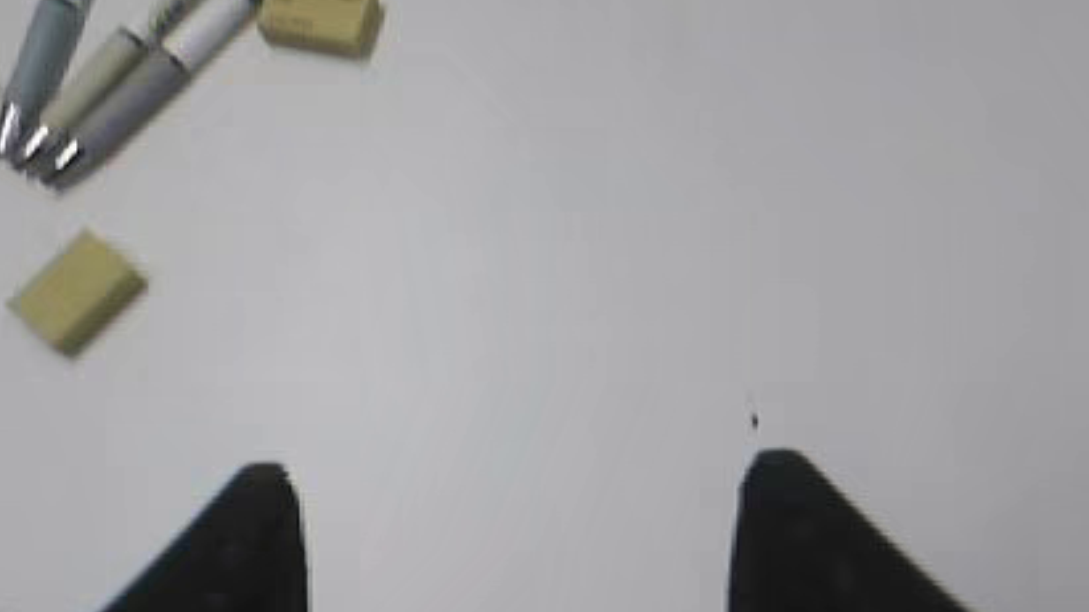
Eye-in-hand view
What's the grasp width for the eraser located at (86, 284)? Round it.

3 cm.

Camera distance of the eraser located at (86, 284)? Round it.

36 cm.

